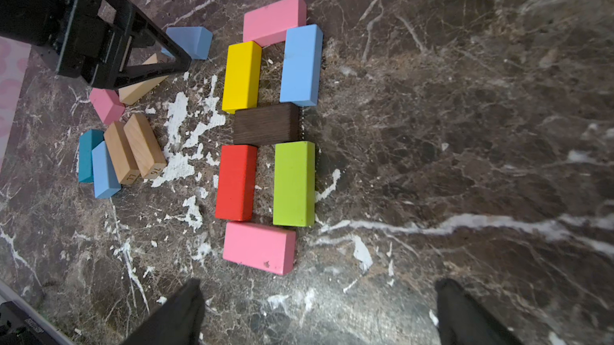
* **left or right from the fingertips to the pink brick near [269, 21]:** left
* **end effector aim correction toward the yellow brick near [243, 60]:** left 72 millimeters, then up 41 millimeters
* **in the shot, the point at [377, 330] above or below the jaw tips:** below
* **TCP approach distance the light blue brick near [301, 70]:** 157 millimeters
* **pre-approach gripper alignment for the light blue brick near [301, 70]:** left 15 millimeters, then up 40 millimeters
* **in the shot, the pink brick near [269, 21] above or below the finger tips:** above
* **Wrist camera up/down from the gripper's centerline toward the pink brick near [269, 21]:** up
